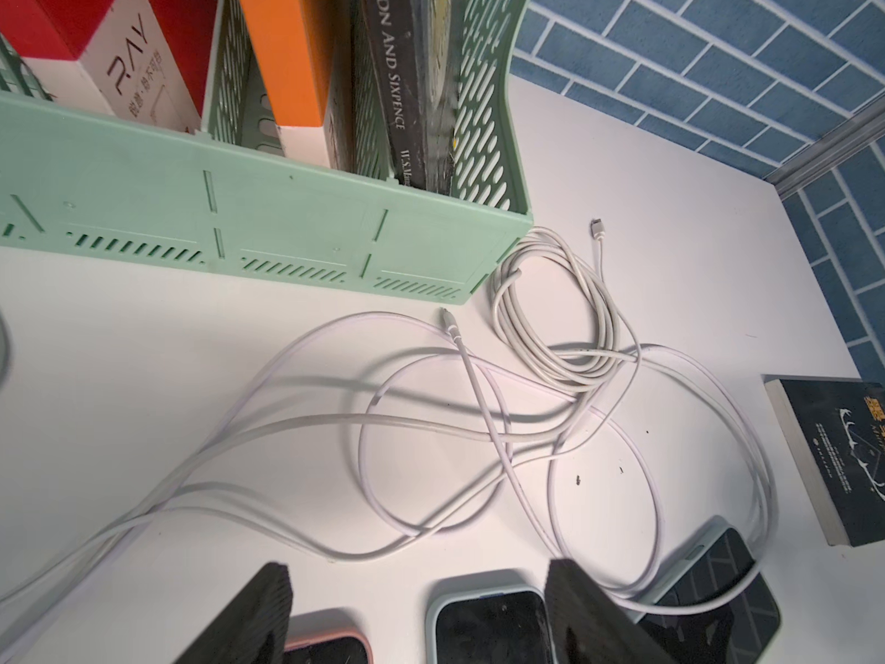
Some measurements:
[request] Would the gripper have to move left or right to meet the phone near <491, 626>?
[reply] right
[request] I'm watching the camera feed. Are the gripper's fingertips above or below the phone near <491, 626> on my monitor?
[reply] above
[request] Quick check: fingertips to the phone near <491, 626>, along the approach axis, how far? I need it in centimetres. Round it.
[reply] 6
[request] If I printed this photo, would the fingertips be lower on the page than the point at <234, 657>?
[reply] no
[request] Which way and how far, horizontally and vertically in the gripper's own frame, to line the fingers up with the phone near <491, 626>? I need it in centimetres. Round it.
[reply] 4 to the right; 13 down
